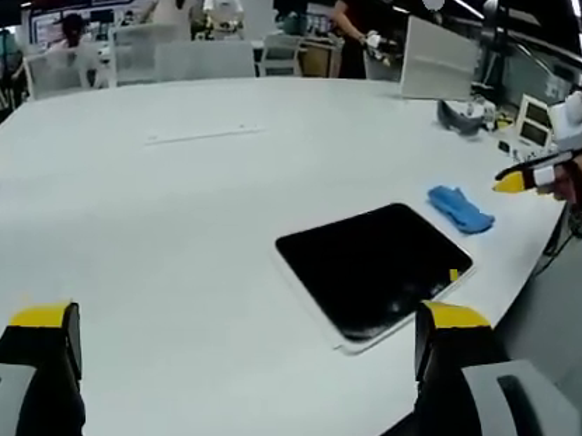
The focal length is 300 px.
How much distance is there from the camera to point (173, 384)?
0.20 metres

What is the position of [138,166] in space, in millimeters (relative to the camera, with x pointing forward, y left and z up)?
(480, 274, 91)

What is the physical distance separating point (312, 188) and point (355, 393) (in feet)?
1.07

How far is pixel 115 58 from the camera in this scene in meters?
1.42

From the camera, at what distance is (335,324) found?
0.27 meters

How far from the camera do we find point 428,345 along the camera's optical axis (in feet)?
0.29

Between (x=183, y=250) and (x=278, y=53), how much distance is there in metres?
3.13

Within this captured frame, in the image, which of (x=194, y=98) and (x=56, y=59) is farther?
(x=56, y=59)

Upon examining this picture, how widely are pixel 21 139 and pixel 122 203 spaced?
536mm

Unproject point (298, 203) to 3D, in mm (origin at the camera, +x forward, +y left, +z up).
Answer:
(437, -10, 20)

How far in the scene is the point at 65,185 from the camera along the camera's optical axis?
0.40 metres

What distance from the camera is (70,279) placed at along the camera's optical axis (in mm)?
259

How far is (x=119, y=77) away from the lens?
1.50 meters

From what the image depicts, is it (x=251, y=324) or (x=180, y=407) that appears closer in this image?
(x=180, y=407)

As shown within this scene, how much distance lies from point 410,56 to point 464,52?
0.52 meters

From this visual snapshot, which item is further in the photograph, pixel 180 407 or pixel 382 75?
pixel 382 75

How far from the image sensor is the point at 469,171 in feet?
2.03

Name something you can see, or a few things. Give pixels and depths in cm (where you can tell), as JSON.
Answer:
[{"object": "mirror", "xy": [372, 264]}, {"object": "blue cloth", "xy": [460, 209], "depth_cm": 44.3}, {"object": "white table", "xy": [133, 218], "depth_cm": 36.2}]
